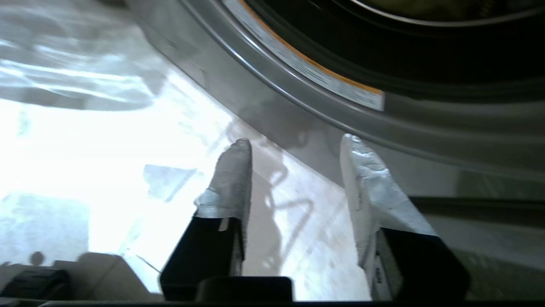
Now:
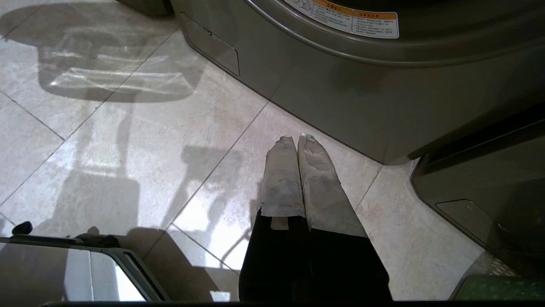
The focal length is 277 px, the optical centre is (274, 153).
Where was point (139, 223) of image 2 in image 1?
[91, 248]
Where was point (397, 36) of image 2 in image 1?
[381, 109]
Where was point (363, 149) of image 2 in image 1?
[333, 178]
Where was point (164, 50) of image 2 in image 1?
[121, 47]
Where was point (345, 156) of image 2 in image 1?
[314, 181]
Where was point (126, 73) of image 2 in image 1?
[73, 72]
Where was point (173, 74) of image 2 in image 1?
[131, 78]
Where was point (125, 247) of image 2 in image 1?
[75, 273]
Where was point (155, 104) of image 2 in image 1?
[109, 113]
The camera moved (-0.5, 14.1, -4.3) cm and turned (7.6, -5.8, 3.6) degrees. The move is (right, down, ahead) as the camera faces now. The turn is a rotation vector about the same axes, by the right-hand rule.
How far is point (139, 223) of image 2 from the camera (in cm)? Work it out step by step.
In image 1: (91, 248)
Lens distortion: small
With the camera's turn undone = (91, 248) rotated by (-7.6, 5.8, -3.6) degrees = (127, 295)
Disparity in y = 295 - 223 = 72 px
Pixels from centre = 295 - 153 = 142 px
Depth = (focal length * move down - pixels from centre * move ahead) / disparity = (277 * 14.1 - 142 * (-4.3)) / 72 = (3905.7 - (-610.6)) / 72 = 4516.3 / 72 = 62.7 cm
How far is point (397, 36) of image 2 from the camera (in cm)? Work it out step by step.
In image 1: (381, 109)
Lens distortion: small
With the camera's turn undone = (381, 109) rotated by (-7.6, 5.8, -3.6) degrees = (411, 137)
Disparity in y = 137 - 36 = 101 px
Pixels from centre = 137 - 153 = -16 px
Depth = (focal length * move down - pixels from centre * move ahead) / disparity = (277 * 14.1 - (-16) * (-4.3)) / 101 = (3905.7 - 68.8) / 101 = 3836.9 / 101 = 38.0 cm
